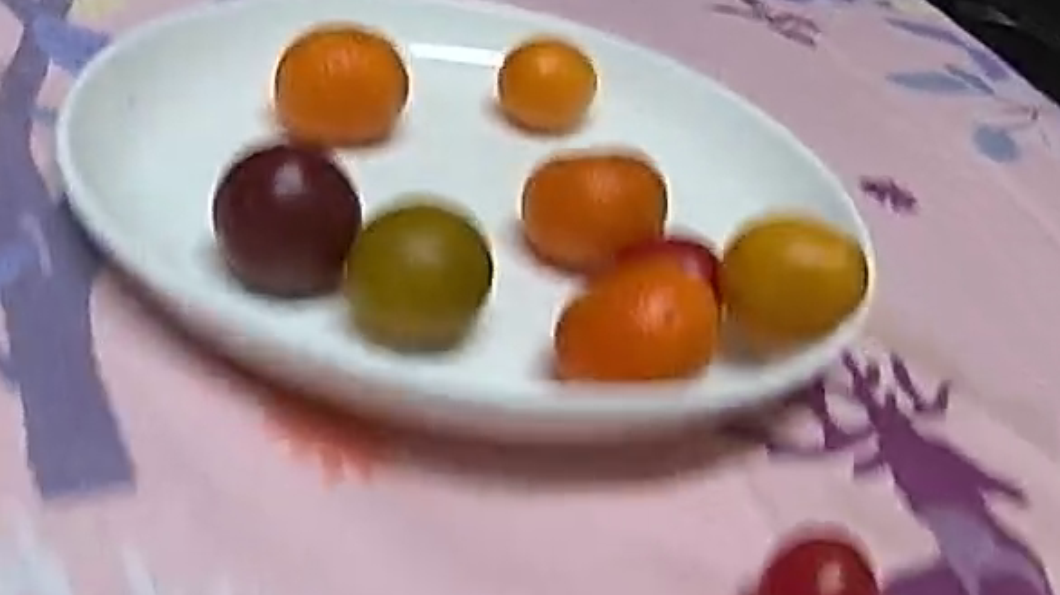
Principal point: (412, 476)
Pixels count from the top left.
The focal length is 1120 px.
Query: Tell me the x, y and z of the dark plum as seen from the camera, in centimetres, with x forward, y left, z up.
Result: (28.4, 3.1, 6.1)
